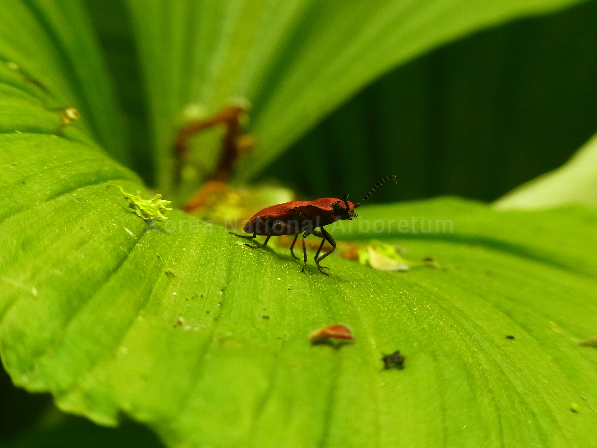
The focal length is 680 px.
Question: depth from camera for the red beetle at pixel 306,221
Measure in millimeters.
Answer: Approximately 61 millimeters

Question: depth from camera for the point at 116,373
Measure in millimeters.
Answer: Approximately 40 millimeters

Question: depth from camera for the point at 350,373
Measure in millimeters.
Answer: Approximately 43 millimeters

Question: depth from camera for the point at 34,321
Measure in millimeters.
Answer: Approximately 41 millimeters

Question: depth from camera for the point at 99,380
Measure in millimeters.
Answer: Approximately 40 millimeters

